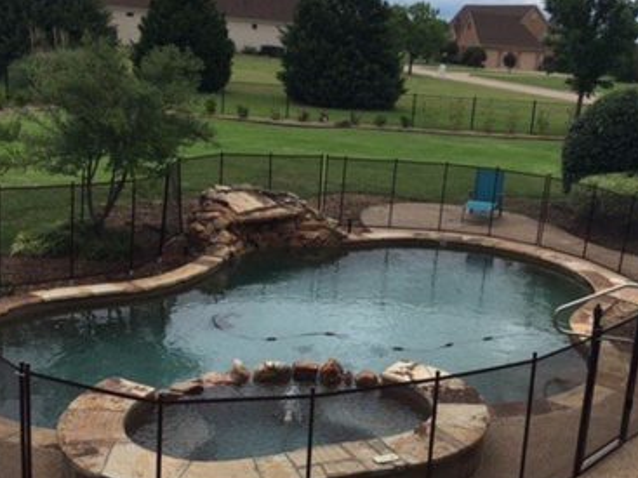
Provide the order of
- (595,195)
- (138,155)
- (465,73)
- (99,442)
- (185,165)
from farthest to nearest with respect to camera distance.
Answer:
(465,73)
(185,165)
(595,195)
(138,155)
(99,442)

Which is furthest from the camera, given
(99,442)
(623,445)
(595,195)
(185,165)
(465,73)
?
(465,73)

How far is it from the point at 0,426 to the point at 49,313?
15.4ft

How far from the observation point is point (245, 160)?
24.3m

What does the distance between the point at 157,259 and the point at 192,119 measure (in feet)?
8.09

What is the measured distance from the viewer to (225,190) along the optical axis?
16617 mm

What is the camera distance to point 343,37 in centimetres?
4028

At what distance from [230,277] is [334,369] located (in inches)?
213

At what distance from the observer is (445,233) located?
1764cm

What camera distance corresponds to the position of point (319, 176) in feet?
72.9

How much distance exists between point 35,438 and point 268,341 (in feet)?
14.5

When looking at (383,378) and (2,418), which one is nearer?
(2,418)

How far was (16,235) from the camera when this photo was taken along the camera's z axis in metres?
15.2

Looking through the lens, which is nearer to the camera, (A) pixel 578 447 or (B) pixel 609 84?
(A) pixel 578 447

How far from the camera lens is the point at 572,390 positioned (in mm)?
8603

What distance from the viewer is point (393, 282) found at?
15.1 meters

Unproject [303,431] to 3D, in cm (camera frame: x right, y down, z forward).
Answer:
(-15, 180, 792)

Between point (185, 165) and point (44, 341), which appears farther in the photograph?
point (185, 165)

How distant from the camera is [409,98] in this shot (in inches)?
1847

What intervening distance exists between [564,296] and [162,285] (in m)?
6.78

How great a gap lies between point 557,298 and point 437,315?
2.45 metres

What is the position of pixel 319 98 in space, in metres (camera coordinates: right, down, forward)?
(0.01, -6.49, 39.75)

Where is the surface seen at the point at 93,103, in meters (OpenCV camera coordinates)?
(-3.46, -2.07, 13.31)
